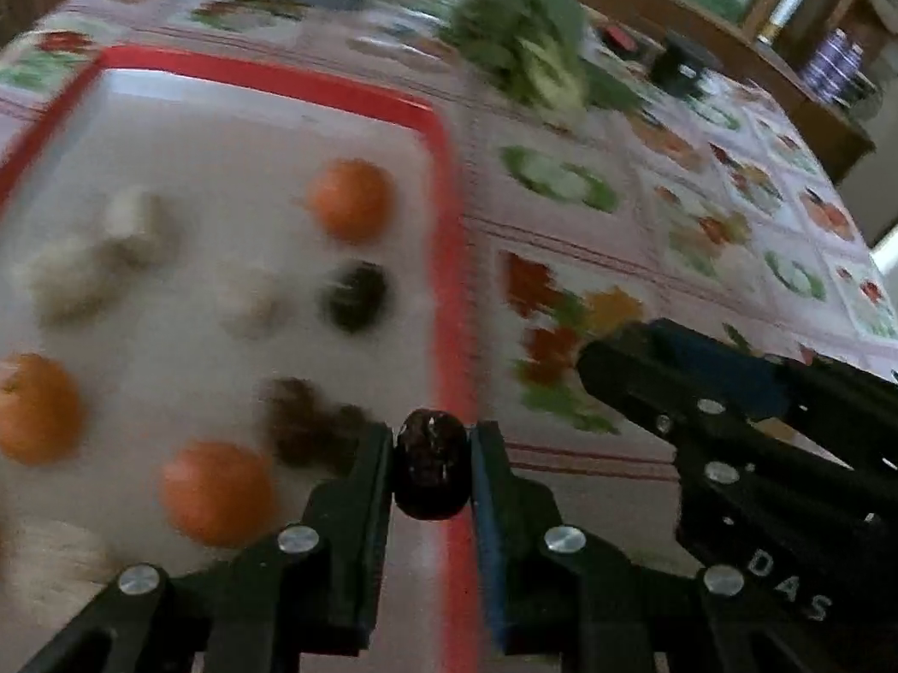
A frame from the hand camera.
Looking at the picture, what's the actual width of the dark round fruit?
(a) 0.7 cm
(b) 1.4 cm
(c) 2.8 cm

c

